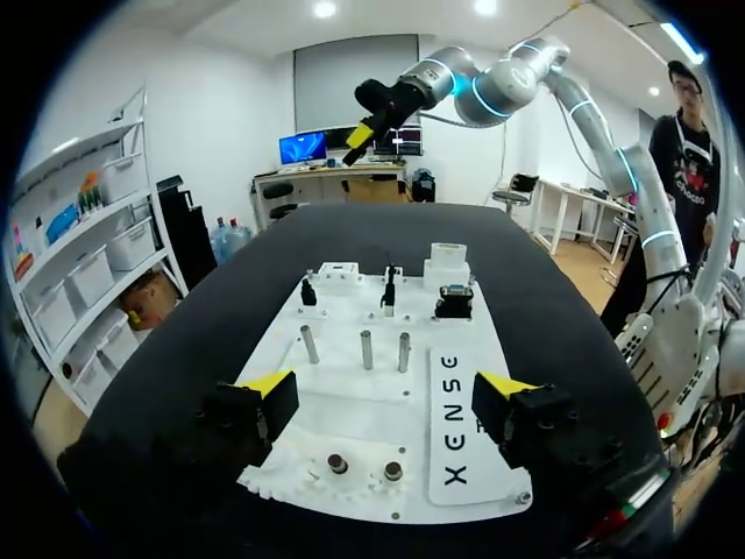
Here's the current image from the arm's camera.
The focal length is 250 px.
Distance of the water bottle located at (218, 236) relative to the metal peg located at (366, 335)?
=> roughly 201.6 centimeters
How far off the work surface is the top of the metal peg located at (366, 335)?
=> roughly 4.9 centimeters
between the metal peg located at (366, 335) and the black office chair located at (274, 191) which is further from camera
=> the black office chair
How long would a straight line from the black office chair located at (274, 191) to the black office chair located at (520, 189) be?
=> roughly 224.2 centimeters
